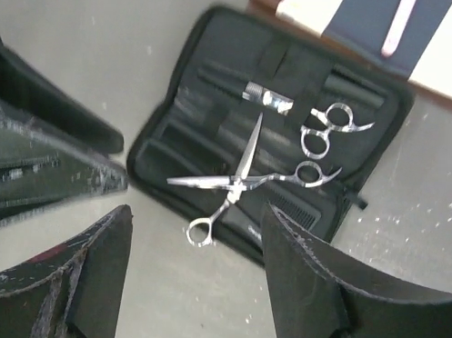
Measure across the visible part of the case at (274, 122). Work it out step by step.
Real size ≈ 21.7 cm
Edge pixels: (217, 238), (316, 41)
Apparent size = √((316 − 217)² + (238 − 41)²) = 220 px
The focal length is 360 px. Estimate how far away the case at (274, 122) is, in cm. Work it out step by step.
Depth = focal length × real size / apparent size = 360 × 21.7 / 220 = 35.5 cm
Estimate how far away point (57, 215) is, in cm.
41.8
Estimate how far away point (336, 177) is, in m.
0.336
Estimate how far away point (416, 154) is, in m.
0.329
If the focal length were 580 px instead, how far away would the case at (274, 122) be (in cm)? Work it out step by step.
Depth = focal length × real size / apparent size = 580 × 21.7 / 220 = 57.2 cm
